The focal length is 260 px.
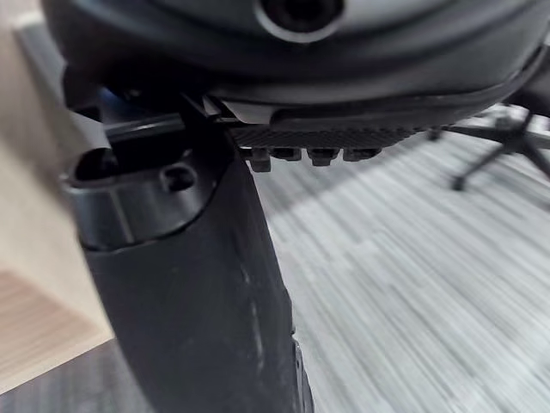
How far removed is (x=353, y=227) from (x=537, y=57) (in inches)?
37.03

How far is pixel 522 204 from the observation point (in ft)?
3.13

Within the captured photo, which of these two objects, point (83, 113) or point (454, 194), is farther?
point (454, 194)

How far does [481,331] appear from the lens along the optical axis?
692 millimetres

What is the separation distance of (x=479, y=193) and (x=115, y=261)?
1258 mm

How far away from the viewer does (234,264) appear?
0.199ft

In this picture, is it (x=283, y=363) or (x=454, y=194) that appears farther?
(x=454, y=194)

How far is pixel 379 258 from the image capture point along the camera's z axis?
34.08 inches

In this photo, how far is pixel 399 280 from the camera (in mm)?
808

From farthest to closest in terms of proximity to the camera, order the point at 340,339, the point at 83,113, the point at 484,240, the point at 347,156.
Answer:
the point at 484,240
the point at 340,339
the point at 347,156
the point at 83,113

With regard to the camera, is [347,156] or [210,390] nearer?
[210,390]

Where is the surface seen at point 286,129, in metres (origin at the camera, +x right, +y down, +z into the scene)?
(0.001, -0.021, 0.065)

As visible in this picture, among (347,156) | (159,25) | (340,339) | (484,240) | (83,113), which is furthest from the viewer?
(484,240)

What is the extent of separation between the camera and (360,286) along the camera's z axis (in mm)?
806

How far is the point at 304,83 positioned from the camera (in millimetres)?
51

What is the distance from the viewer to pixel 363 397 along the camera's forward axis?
61.5 cm

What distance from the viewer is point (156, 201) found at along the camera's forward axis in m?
0.05

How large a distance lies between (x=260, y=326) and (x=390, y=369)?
0.74 meters

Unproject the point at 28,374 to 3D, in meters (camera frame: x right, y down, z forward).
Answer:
(-0.704, 0.454, 0.701)

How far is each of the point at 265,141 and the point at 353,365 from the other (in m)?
0.74

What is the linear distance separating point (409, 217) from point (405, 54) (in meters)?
1.03

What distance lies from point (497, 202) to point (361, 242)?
55.1 cm

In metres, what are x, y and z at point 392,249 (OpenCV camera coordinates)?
(0.380, 0.127, 0.885)
